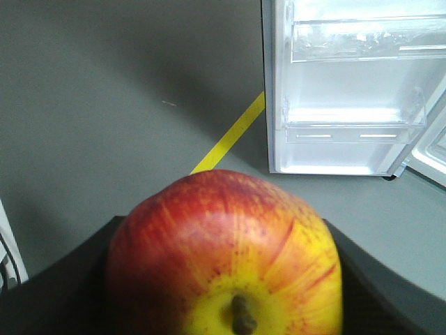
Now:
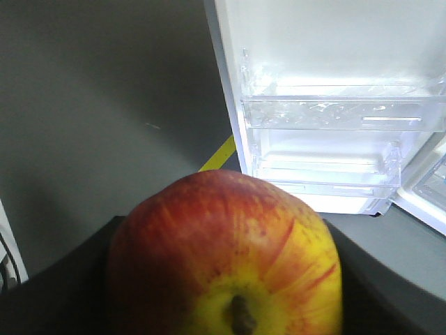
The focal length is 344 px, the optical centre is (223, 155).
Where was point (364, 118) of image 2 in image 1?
[400, 47]
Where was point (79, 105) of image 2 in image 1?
[95, 86]
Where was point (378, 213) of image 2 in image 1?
[393, 176]
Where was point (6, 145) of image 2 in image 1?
[24, 126]
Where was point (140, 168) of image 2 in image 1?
[158, 144]
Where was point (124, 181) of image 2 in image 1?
[143, 156]
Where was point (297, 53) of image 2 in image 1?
out of view
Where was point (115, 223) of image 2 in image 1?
on the gripper
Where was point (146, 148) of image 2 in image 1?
[164, 125]
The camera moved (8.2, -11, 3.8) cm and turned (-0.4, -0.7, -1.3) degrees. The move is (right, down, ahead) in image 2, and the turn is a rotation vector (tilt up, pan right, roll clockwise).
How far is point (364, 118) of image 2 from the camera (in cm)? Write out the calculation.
Match in image 1: (400, 47)
Lens distortion: small
With the camera's turn undone = (400, 47) rotated by (0.4, 0.7, 1.3) degrees = (408, 48)
Disparity in y = 48 - 118 = -70 px
Pixels from centre = 48 - 155 = -107 px
Depth = (focal length * move down - pixels from centre * move ahead) / disparity = (344 * (-11) - (-107) * 3.8) / (-70) = (-3784 - (-406.6)) / (-70) = -3377.4 / (-70) = 48.2 cm
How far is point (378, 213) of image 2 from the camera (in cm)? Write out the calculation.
Match in image 1: (393, 176)
Lens distortion: small
With the camera's turn undone = (393, 176) rotated by (0.4, 0.7, 1.3) degrees = (398, 178)
Disparity in y = 178 - 213 = -35 px
Pixels from centre = 178 - 155 = 23 px
Depth = (focal length * move down - pixels from centre * move ahead) / disparity = (344 * (-11) - 23 * 3.8) / (-35) = (-3784 - 87.4) / (-35) = -3871.4 / (-35) = 110.6 cm
